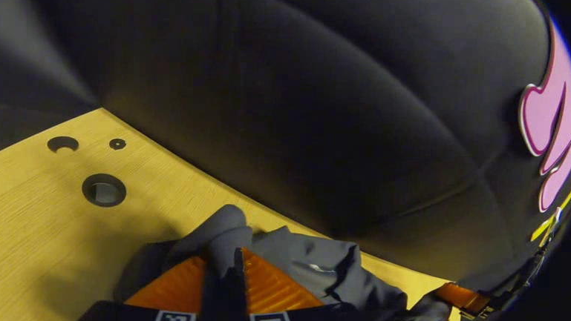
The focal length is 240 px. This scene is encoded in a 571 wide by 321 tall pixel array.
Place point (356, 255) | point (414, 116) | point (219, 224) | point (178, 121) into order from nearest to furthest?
point (219, 224) < point (414, 116) < point (178, 121) < point (356, 255)

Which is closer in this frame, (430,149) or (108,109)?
(430,149)

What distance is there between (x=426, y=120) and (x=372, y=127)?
0.173ft

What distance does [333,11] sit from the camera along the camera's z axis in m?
0.138

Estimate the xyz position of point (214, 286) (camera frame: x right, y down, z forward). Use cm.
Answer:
(-2.8, 6.6, 9.1)

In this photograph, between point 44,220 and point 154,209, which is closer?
point 44,220

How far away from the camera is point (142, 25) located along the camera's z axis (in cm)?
16.4

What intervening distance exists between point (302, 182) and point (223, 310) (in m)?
0.216

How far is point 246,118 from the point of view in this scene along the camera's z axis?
229 millimetres

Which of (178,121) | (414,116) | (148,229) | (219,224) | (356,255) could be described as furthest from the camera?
(356,255)

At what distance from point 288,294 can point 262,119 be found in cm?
17.7

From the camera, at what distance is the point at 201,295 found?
3.21 inches

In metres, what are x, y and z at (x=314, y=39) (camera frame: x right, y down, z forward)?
(0.027, -0.100, 0.156)

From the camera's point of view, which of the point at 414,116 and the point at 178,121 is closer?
the point at 414,116

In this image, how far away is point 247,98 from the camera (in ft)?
0.690

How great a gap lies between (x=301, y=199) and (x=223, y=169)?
113 millimetres

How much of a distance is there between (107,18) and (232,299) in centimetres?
30.2

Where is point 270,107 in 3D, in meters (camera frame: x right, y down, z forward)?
(-0.013, -0.055, 0.212)

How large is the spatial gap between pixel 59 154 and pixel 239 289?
302mm

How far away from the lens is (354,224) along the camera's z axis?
1.055 feet

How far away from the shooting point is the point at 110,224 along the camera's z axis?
19.3 cm

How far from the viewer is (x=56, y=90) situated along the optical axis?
236 millimetres

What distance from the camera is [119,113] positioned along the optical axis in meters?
0.284
